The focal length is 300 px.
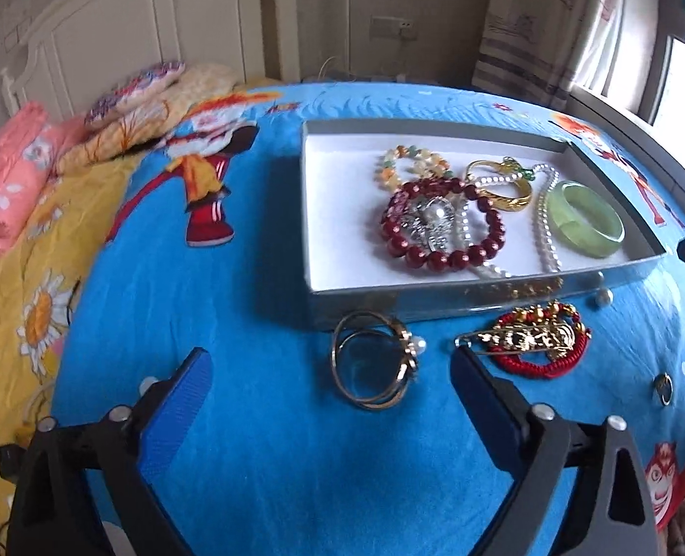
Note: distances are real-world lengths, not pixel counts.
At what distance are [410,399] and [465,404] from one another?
0.092 feet

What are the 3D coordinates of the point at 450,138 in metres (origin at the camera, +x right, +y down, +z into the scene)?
(0.098, -0.125, 0.240)

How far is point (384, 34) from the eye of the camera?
2.692 feet

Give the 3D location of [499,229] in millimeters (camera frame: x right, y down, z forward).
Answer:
(97, -29, 167)

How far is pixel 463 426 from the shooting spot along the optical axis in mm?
112

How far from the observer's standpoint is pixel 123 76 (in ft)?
2.474

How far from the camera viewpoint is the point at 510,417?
2.66 inches

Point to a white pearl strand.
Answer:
(545, 234)

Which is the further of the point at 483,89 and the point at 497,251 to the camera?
the point at 483,89

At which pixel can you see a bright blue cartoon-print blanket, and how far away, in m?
[245,435], 0.109 m

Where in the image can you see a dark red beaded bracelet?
(443, 225)

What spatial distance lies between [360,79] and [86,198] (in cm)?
91.4

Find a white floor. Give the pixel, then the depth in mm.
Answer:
[333, 220], 186 mm

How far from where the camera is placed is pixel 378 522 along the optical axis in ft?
0.289

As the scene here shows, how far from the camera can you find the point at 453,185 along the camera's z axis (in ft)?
0.611

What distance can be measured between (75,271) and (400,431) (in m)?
0.525

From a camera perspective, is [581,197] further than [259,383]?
Yes

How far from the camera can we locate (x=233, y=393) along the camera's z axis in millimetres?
121

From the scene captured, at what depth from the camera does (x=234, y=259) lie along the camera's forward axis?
0.168 meters

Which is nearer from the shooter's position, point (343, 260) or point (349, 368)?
point (349, 368)
